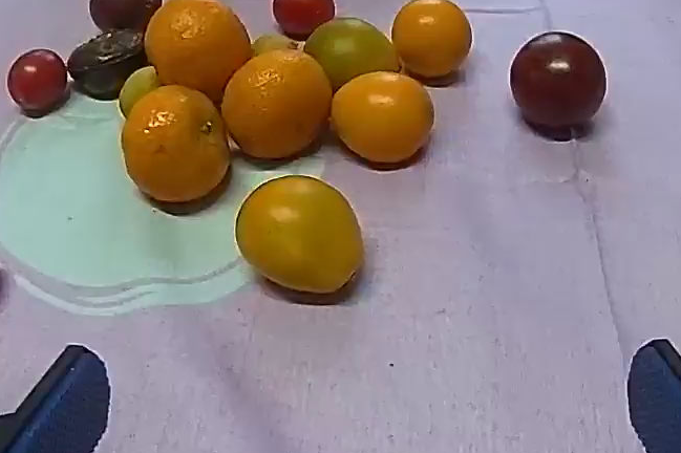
<question>Which object has the greater depth, the red tomato seen at (39, 80) or the orange fruit seen at (172, 131)? Answer in a sentence.</question>
<answer>Of the two, the red tomato seen at (39, 80) and the orange fruit seen at (172, 131), the farther is the red tomato.</answer>
<question>I'm curious how wide the orange fruit seen at (172, 131) is. I need it in m. Roughly is fine. Answer in a sentence.</question>
<answer>A grasp on the orange fruit seen at (172, 131) requires a jaw opening of about 0.04 metres.</answer>
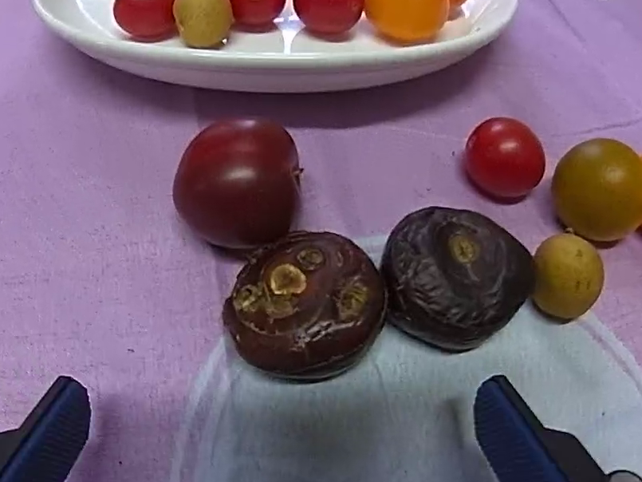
<question>I'm curious how wide the dark brown fruit seen at (303, 312) is. I need it in m. Roughly is fine. Answer in a sentence.</question>
<answer>A grasp on the dark brown fruit seen at (303, 312) requires a jaw opening of about 0.04 metres.</answer>
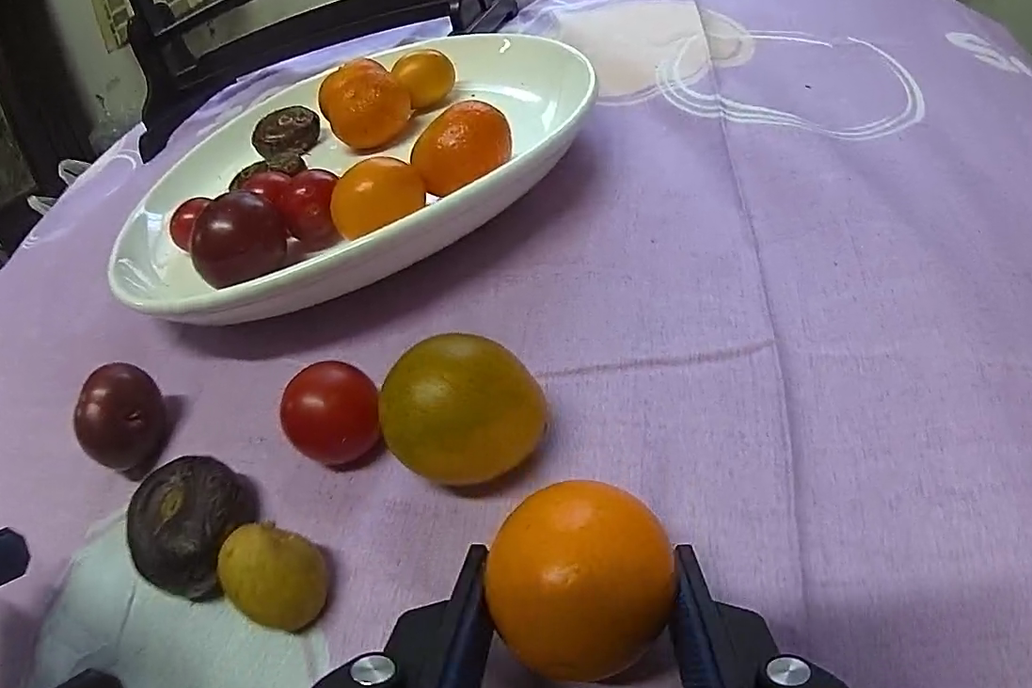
<question>I'm curious how wide the orange seen at (581, 557) is. I need it in m. Roughly is fine. Answer in a sentence.</question>
<answer>A grasp on the orange seen at (581, 557) requires a jaw opening of about 0.04 metres.</answer>
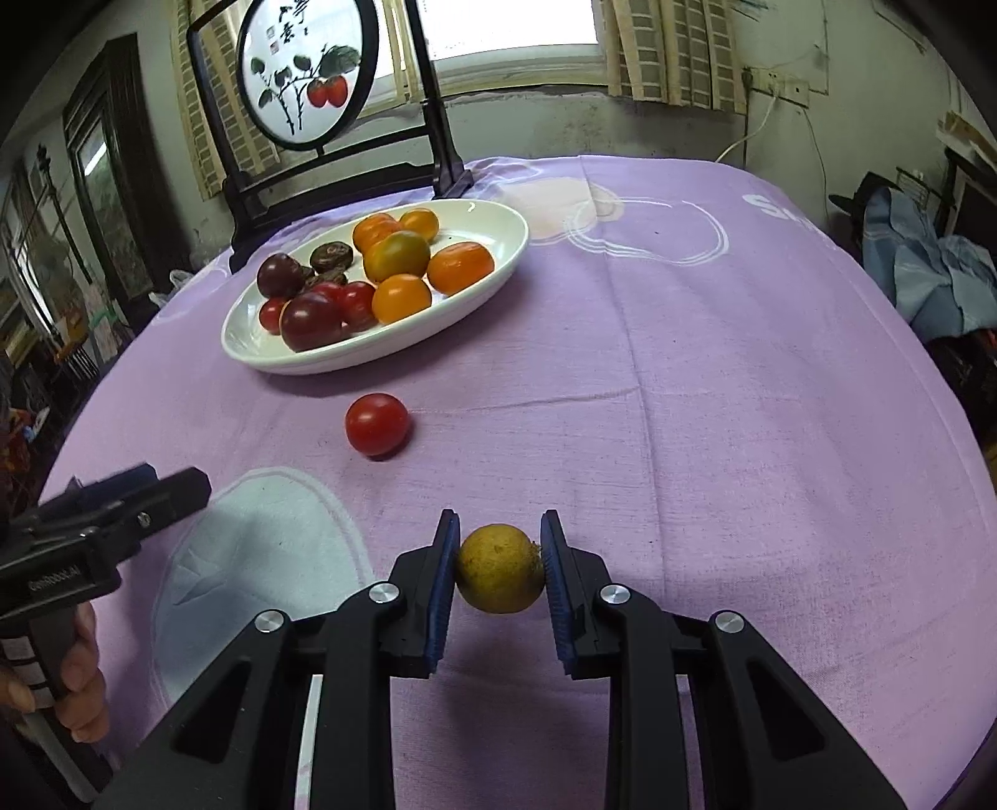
<question>I'm curious how wide the red cherry tomato seen at (379, 423) is. I need it in m. Roughly is fine. Answer in a sentence.</question>
<answer>A grasp on the red cherry tomato seen at (379, 423) requires a jaw opening of about 0.03 metres.</answer>
